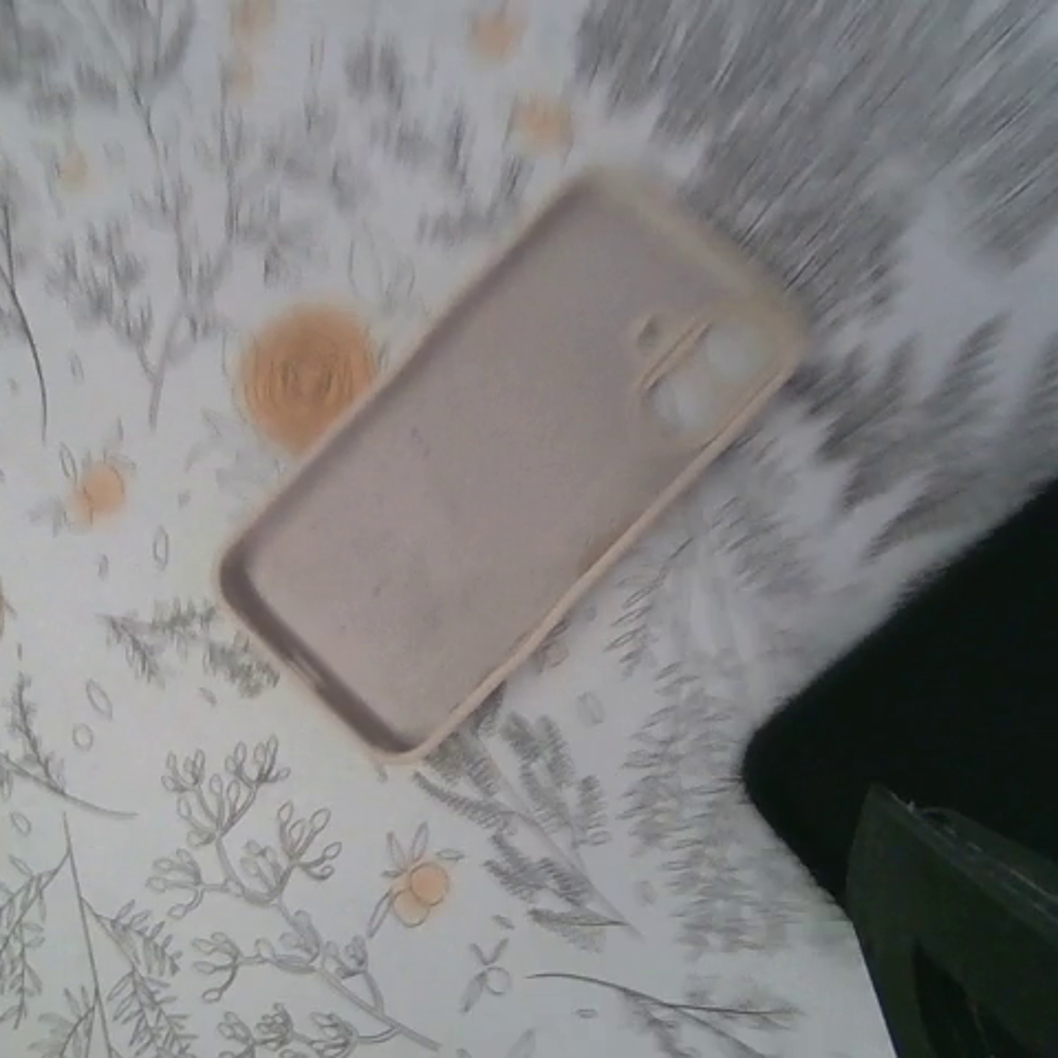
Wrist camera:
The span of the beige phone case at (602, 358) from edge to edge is 3.0 inches.
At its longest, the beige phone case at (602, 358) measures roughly 6.2 inches.
